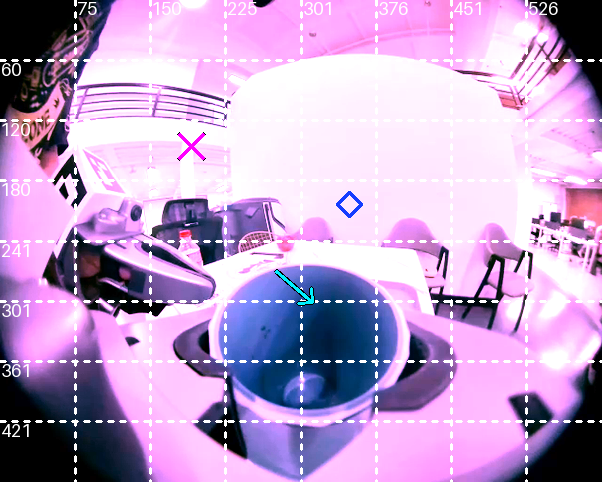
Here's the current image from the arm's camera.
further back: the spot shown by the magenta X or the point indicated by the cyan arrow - The spot shown by the magenta X
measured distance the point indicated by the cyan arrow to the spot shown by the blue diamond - 1.40 metres
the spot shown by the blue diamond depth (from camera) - 1.37 metres
